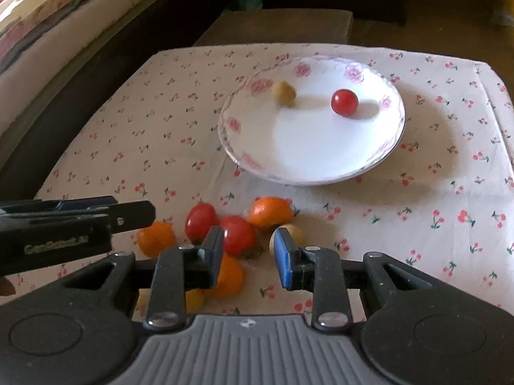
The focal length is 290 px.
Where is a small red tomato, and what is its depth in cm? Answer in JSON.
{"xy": [345, 101], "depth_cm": 28.1}
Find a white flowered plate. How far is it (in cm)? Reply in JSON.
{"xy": [304, 145], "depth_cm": 28.4}
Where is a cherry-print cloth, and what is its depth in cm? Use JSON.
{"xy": [452, 204], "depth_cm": 20.8}
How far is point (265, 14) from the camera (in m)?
0.522
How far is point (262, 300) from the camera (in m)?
0.207
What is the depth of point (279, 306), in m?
0.201
